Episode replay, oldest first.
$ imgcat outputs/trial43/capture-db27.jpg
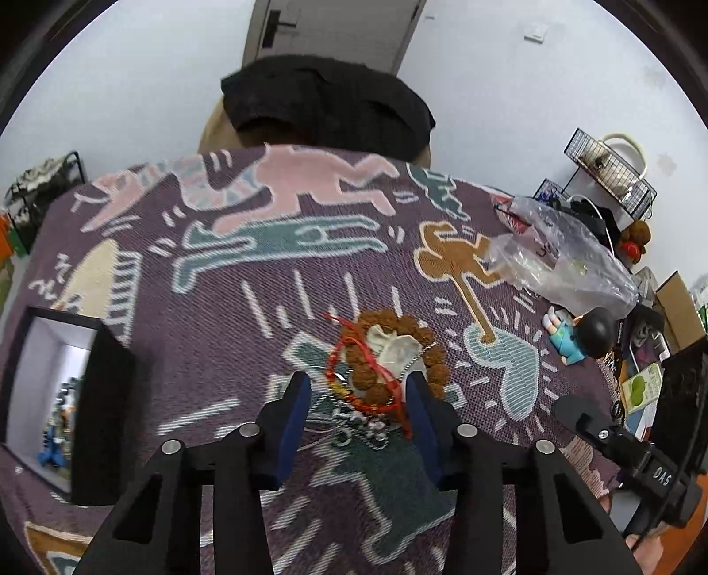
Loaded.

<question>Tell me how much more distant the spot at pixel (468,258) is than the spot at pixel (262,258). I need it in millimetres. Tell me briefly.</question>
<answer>Roughly 89 mm farther from the camera.</answer>
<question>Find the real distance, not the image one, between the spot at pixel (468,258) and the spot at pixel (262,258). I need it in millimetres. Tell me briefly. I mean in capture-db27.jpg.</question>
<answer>roughly 255 mm</answer>
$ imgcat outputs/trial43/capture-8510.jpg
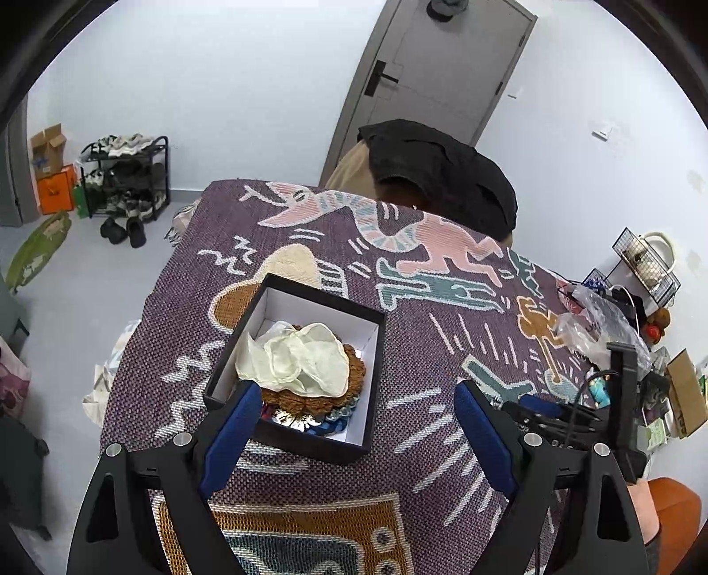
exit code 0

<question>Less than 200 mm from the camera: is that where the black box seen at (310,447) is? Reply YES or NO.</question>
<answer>YES</answer>
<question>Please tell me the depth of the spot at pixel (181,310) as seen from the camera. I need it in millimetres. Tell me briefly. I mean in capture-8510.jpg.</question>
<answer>216 mm from the camera.</answer>
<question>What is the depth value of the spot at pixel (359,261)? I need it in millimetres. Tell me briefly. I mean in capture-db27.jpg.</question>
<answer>About 276 mm from the camera.</answer>
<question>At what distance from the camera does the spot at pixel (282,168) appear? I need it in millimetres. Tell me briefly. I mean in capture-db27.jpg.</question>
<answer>Somewhere near 319 mm.</answer>
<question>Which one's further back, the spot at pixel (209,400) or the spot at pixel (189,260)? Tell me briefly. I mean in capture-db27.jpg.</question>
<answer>Probably the spot at pixel (189,260).</answer>
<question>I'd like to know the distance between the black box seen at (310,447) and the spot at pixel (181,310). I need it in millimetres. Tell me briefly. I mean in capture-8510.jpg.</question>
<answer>Straight line: 169 mm.</answer>
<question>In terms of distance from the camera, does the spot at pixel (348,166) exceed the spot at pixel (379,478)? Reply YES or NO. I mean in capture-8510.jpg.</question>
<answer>YES</answer>
